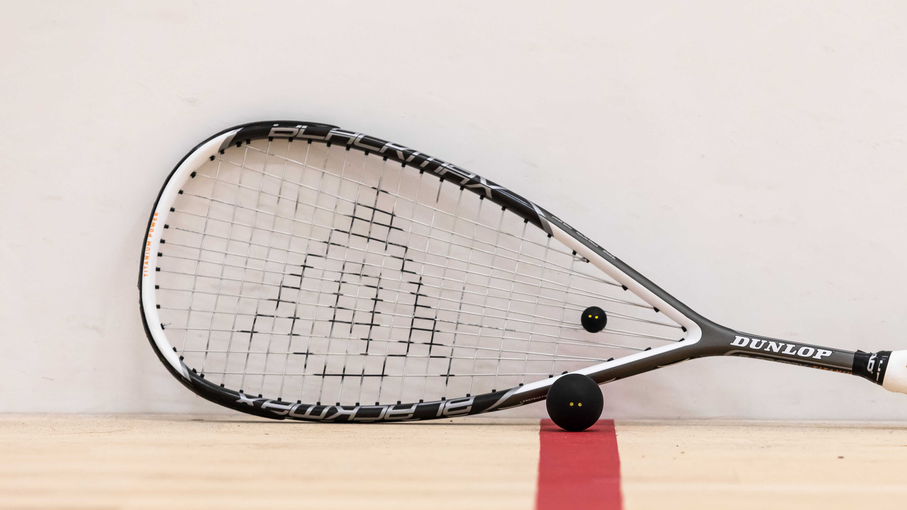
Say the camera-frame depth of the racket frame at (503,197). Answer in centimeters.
74.6 centimeters
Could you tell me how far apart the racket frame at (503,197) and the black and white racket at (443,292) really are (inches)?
4.0 inches
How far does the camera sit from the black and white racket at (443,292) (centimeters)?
81.1 centimeters
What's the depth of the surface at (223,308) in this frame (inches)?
32.2 inches
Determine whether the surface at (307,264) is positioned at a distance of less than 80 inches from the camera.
yes
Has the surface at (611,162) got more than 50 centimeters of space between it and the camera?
yes
